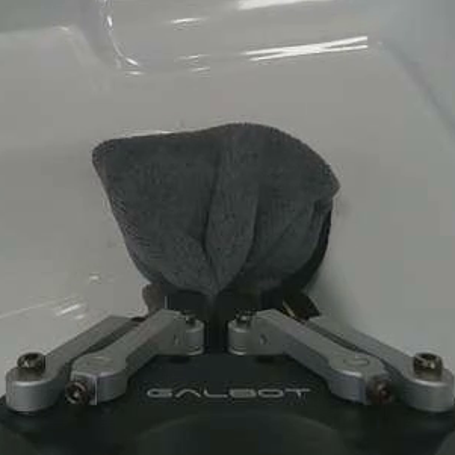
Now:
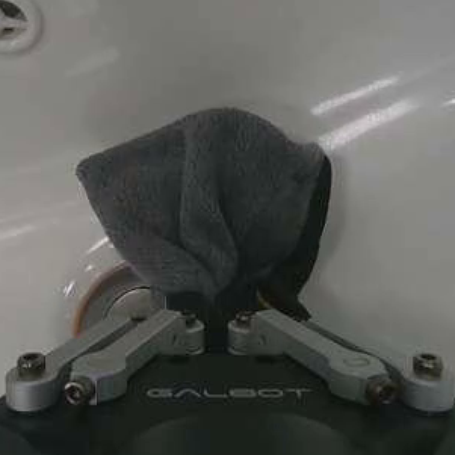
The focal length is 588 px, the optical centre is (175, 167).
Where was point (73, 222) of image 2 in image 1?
out of view
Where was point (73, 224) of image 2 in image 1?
out of view
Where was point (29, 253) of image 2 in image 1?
out of view
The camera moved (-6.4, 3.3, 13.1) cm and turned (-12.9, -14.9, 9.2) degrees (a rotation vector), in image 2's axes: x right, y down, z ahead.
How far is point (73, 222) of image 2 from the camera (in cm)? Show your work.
Same point in image 1: out of view, so can't triangulate
Depth: about 25.7 cm
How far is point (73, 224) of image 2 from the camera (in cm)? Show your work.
Same point in image 1: out of view, so can't triangulate
Depth: about 25.7 cm
